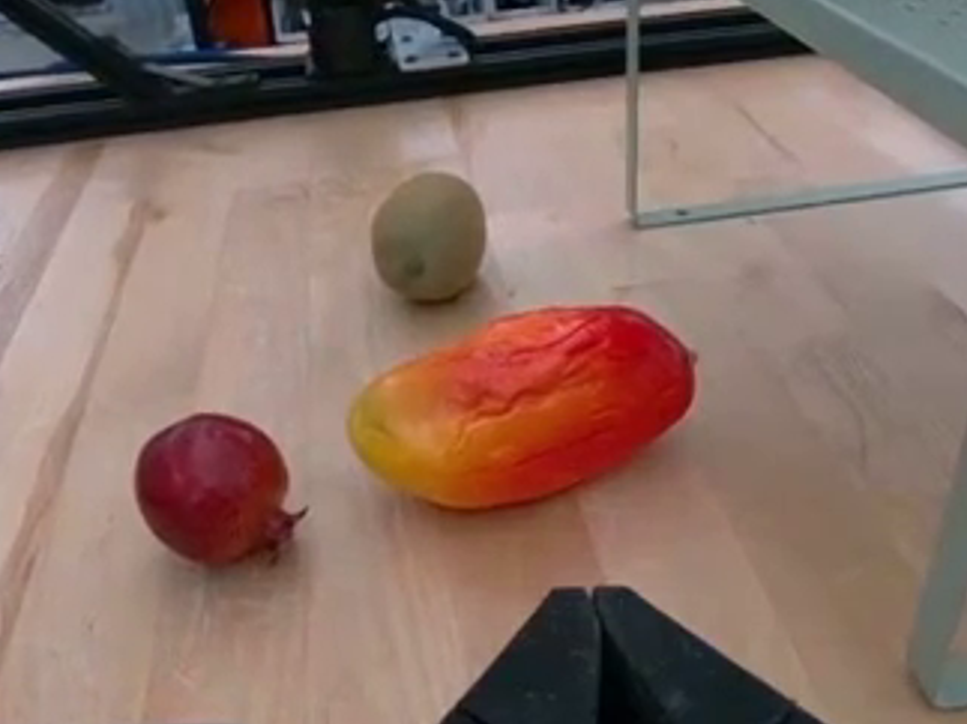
If each object's y is its pixel distance from the top edge of the image, which is nearer zero, the brown-green oval fruit located at (432, 219) or the red-orange-yellow oblong fruit located at (519, 411)?
=> The brown-green oval fruit.
If objects were handed over in order from the top of the image to the bottom, which of the red-orange-yellow oblong fruit located at (519, 411) or the brown-green oval fruit located at (432, 219) would be handed over last?
=> The red-orange-yellow oblong fruit.
